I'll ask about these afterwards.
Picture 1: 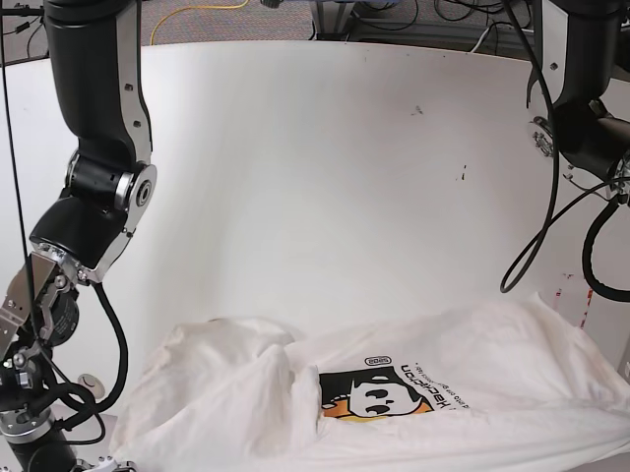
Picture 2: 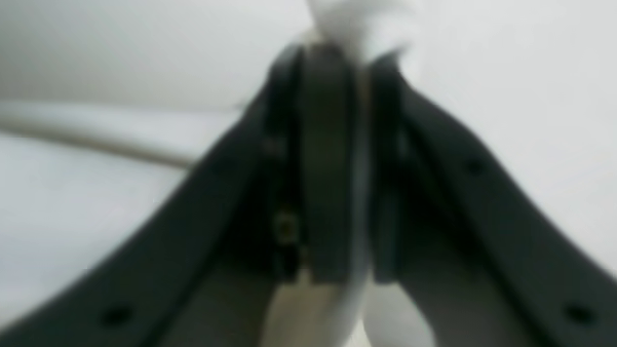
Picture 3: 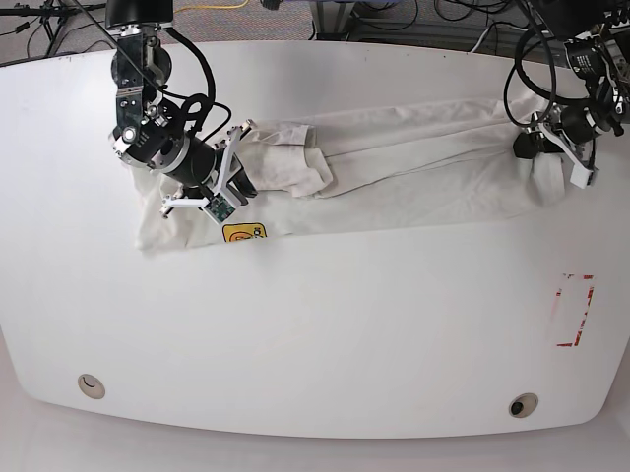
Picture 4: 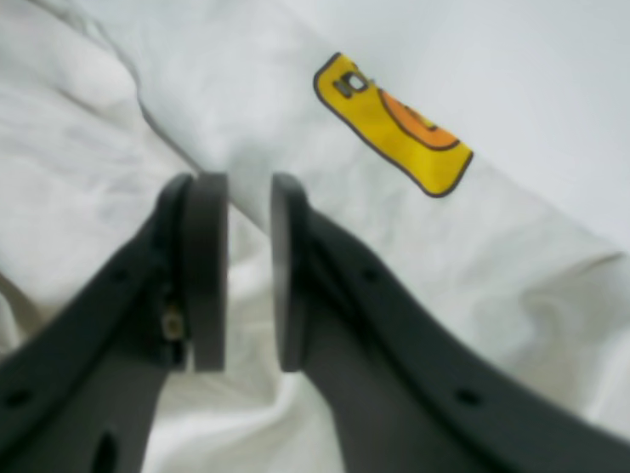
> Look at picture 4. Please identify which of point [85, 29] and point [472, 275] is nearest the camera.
point [85, 29]
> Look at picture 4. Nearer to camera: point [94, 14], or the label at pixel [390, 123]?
point [94, 14]
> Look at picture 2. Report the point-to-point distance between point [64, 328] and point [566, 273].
54 millimetres
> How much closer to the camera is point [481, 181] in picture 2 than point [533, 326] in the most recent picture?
126 millimetres
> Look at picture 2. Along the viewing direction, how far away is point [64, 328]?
59 millimetres
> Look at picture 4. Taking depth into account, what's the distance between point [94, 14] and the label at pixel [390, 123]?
134 millimetres
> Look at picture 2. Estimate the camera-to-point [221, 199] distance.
80 millimetres
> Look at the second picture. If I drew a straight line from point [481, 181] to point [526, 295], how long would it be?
23 millimetres
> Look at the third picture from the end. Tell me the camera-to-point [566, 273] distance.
64 millimetres
